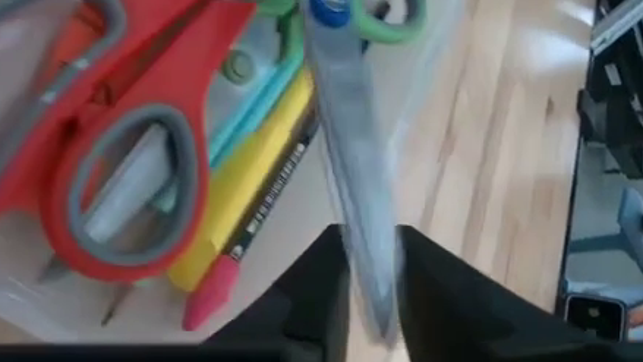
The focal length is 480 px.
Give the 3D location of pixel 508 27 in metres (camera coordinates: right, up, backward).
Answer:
(0.140, 0.115, -0.346)

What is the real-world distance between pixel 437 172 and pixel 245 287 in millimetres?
141

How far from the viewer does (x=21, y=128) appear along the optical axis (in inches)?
4.16

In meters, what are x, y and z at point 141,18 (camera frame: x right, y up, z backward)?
(-0.046, 0.042, -0.120)

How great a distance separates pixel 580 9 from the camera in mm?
484

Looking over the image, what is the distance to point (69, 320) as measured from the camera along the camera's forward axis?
0.397 feet

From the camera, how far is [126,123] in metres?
0.119

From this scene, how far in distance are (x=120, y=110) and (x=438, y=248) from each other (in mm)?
83

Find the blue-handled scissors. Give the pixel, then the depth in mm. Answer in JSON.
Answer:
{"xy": [334, 60], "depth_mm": 107}

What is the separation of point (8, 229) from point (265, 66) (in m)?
0.088

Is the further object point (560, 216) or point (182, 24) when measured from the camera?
point (560, 216)

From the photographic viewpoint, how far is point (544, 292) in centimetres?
38.7

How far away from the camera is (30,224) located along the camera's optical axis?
11.7 cm

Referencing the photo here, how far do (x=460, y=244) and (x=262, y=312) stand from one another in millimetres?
237

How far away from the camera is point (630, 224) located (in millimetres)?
1010

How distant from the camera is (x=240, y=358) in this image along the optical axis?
0.036 metres

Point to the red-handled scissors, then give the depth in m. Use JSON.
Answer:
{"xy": [50, 139], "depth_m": 0.110}

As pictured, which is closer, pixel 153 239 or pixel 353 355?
pixel 153 239
